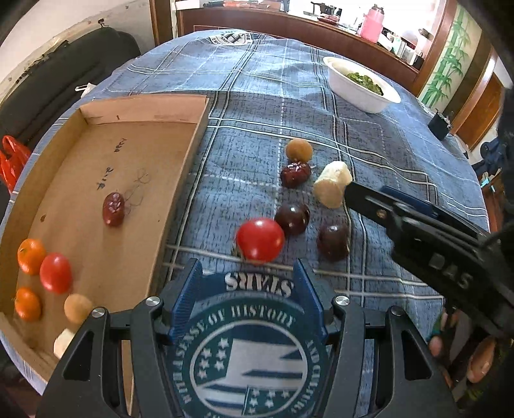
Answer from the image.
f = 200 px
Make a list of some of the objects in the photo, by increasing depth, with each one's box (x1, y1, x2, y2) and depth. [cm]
red tomato: [235, 218, 285, 264], 12.7 cm
red date: [102, 192, 125, 227], 13.3 cm
dark purple fruit: [317, 223, 349, 262], 13.6 cm
dark purple fruit: [274, 204, 310, 236], 14.0 cm
white banana piece: [313, 161, 353, 209], 15.6 cm
dark purple fruit: [280, 162, 311, 188], 16.7 cm
brown round longan: [285, 138, 313, 163], 17.8 cm
white bowl: [323, 57, 401, 113], 23.1 cm

